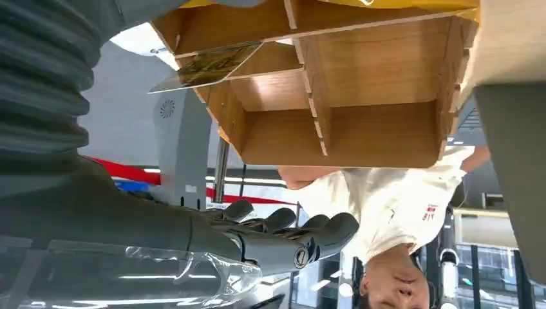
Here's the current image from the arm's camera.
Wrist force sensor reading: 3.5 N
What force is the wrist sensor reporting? 3.5 N
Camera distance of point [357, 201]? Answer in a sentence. The depth of point [357, 201] is 74.3 centimetres.
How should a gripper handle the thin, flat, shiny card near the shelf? Pinch it gently by its edges so it doesn't bend or slip.
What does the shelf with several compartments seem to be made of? Wood
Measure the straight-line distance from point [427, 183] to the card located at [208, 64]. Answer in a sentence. distance from point [427, 183] to the card located at [208, 64] is roughly 81.4 centimetres
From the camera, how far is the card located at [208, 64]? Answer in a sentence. From the look of it, the card located at [208, 64] is 18.2 centimetres from the camera.
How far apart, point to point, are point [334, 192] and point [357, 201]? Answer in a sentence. The estimated distance from point [357, 201] to point [334, 192] is 8.9 centimetres.
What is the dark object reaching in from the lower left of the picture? A robotic hand
